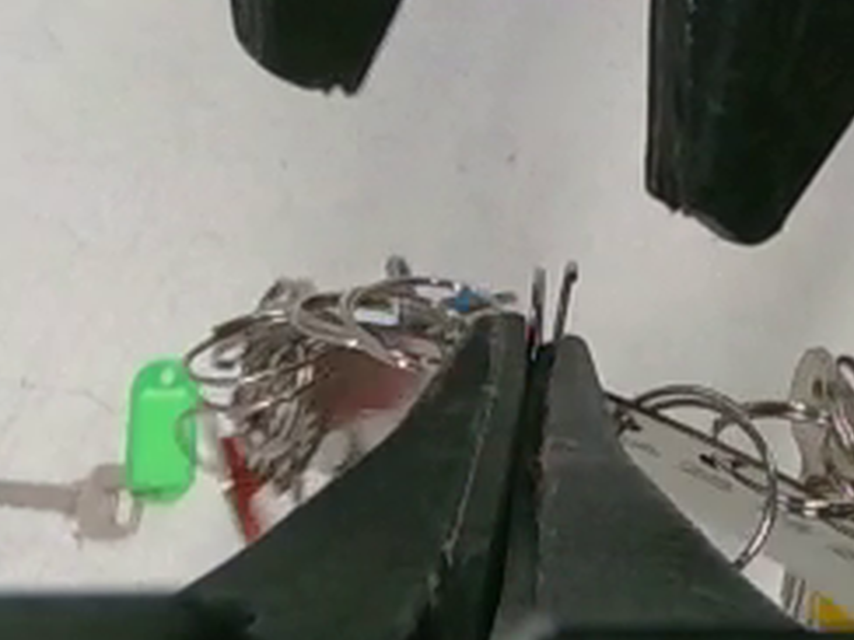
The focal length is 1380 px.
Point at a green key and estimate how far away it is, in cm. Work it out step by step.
Position in the image: (166, 428)
Edge pixels: (158, 502), (166, 359)
Apparent size = sqrt((166 - 158)**2 + (502 - 359)**2) = 143 px
Actual size ~ 4.8 cm
Depth = focal length * actual size / apparent size = 1380 * 4.8 / 143 = 46.3 cm
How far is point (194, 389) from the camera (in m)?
0.462
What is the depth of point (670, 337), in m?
0.459
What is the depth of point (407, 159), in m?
0.492
